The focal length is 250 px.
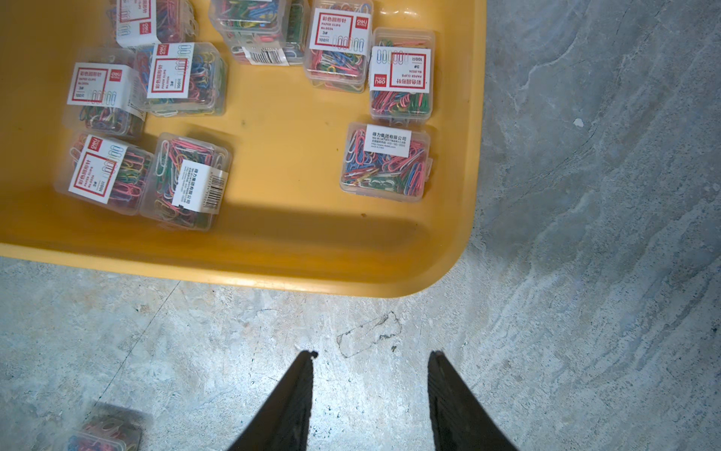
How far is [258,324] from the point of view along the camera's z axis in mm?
222

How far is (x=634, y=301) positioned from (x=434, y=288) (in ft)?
0.546

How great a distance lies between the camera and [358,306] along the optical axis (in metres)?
0.221

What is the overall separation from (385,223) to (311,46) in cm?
15.2

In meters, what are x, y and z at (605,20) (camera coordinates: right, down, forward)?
(0.222, -0.176, 0.234)

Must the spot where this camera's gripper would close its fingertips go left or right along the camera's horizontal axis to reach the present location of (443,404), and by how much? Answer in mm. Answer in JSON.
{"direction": "right", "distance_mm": 23}

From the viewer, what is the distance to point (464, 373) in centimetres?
21.2

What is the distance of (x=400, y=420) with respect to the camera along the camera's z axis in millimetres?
211

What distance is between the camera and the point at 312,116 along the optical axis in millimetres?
232

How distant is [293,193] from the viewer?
0.745 feet

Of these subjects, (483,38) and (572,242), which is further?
(572,242)

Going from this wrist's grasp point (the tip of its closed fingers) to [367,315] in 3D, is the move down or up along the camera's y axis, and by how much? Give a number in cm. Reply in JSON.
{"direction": "down", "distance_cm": 2.4}

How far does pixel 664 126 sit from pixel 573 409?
0.242m

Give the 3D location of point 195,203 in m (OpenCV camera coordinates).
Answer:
(-0.139, -0.015, 0.206)

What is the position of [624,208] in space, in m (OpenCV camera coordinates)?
(0.223, -0.012, 0.219)

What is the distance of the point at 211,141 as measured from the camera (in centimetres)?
23.2

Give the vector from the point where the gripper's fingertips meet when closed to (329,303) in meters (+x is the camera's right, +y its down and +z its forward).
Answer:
(-0.033, 0.014, 0.126)

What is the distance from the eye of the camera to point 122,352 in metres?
0.223

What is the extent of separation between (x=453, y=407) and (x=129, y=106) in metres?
0.309

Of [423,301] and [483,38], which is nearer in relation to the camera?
[483,38]

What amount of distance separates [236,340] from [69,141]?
21.5 cm

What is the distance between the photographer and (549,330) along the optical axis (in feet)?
0.698

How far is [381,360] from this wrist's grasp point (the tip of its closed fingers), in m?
0.135

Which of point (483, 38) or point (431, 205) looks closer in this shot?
point (483, 38)

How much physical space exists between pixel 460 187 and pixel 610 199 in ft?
0.550
